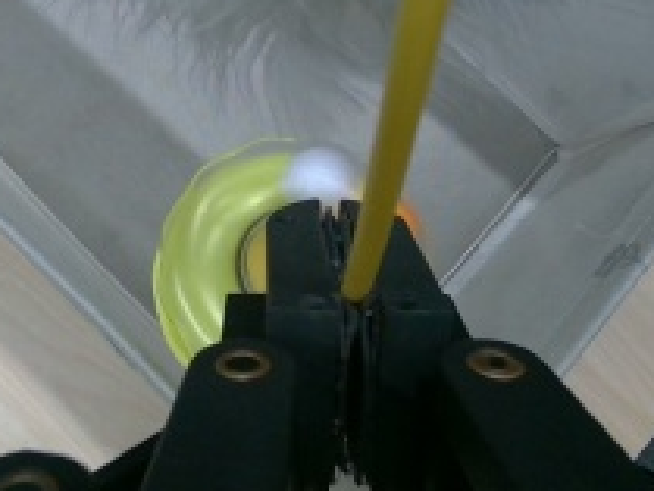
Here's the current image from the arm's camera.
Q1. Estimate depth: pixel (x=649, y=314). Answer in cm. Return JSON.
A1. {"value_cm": 46.4}

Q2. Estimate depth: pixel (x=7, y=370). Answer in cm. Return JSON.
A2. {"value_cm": 40.8}

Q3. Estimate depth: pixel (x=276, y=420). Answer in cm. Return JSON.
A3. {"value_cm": 6.6}

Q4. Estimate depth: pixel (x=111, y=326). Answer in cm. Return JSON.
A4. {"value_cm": 23.3}

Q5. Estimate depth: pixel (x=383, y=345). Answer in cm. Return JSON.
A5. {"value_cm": 8.3}

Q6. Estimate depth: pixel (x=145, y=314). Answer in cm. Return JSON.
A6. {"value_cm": 41.6}

